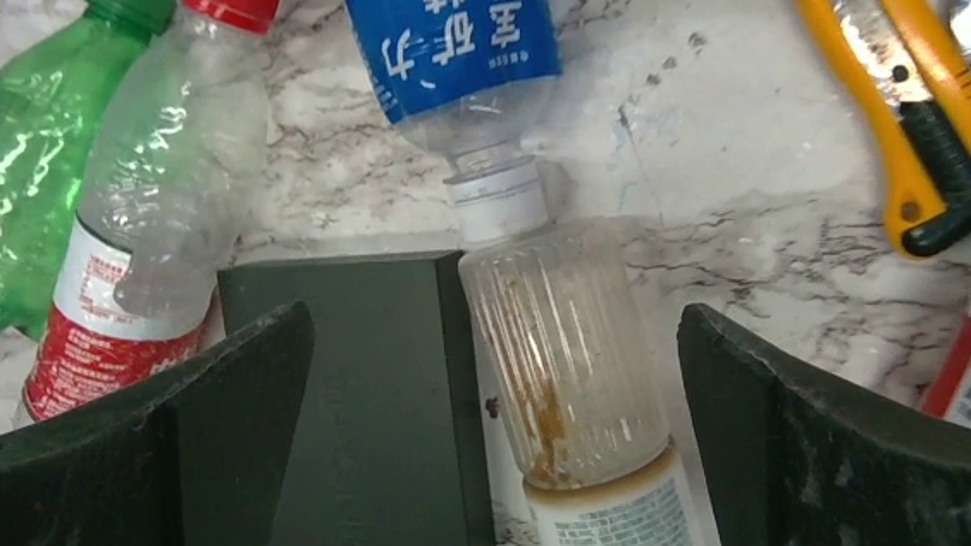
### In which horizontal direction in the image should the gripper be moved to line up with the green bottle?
Left.

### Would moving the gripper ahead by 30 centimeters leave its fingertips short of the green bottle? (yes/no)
No.

